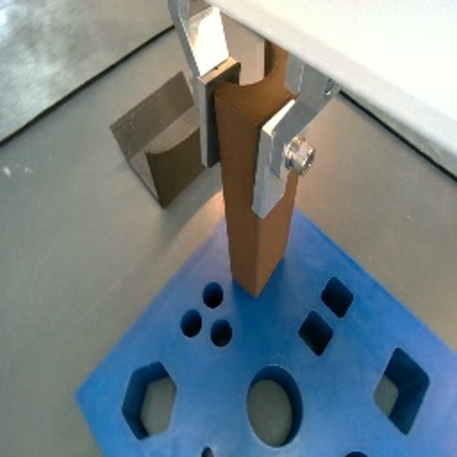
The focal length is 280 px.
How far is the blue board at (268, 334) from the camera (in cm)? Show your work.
Actual span ≈ 25.7 cm
Opposite edges: (125, 334), (432, 334)
Span in the image = 432 - 125 = 307 px
Distance = focal length · actual span / span in the image = 280 · 25.7 / 307 = 23.4 cm
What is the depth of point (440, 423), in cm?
20.3
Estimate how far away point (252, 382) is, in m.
0.238
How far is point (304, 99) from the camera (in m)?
0.096
